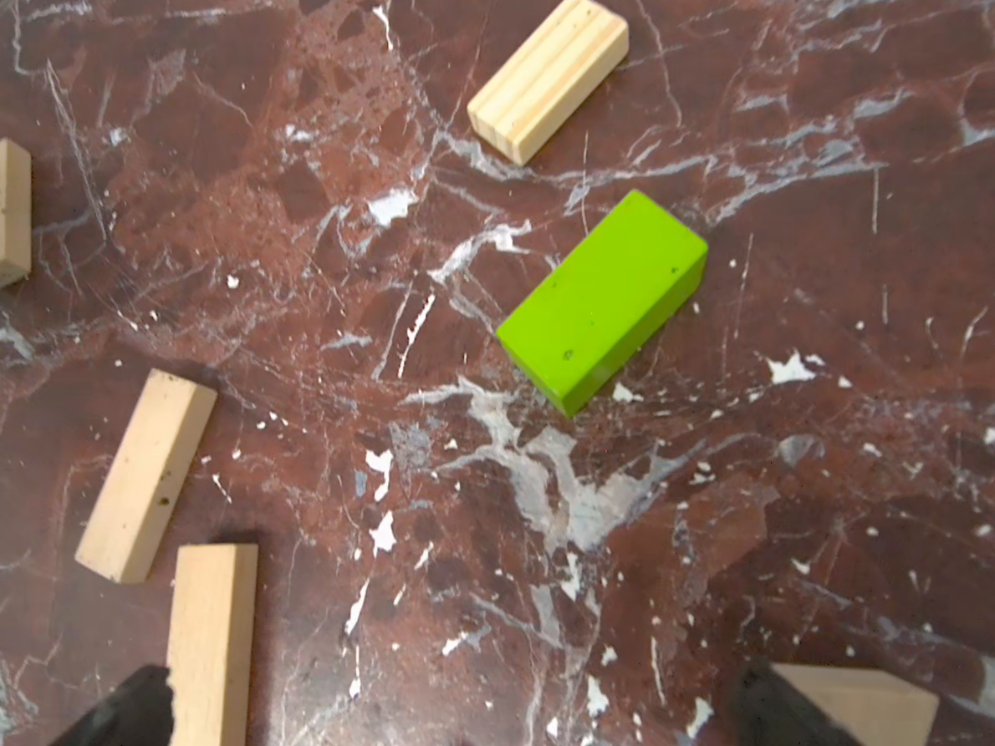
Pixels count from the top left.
Select the object farther from the gripper's fingertips: the wooden wedge or the grooved tan block seen at x=548, y=79.
the grooved tan block
What horizontal direction, left or right, takes the lime-green bar to the wooden wedge in this picture?
right
Answer up or down. In the frame, which way is the lime-green bar from the grooved tan block seen at x=548, y=79?
down
